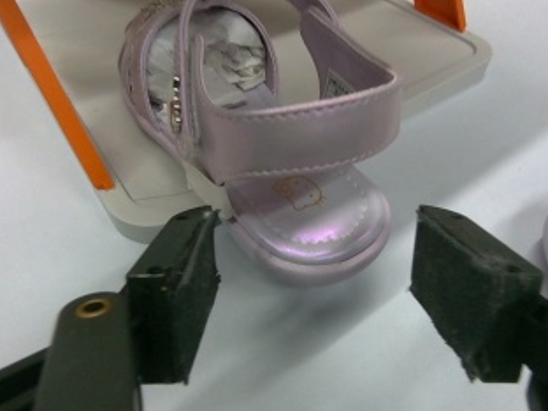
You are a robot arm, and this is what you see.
(1) How do pixel (162, 181) and pixel (418, 100) compare, which is closer to the camera?
Solution: pixel (162, 181)
(2) Compared with pixel (320, 334), is the small lilac sandal @ (264, 118) farther from the camera? (Y/N)
Solution: N
(3) From this vantage point, how far off is pixel (115, 48) in cm? Digits only.
Solution: 23
(4) Distance of pixel (475, 108) from the lens in cm? Digits only.
Solution: 21
(5) how far is it the small lilac sandal @ (264, 118) to pixel (475, 108)
Report lengths in cm. Digits only.
Solution: 17
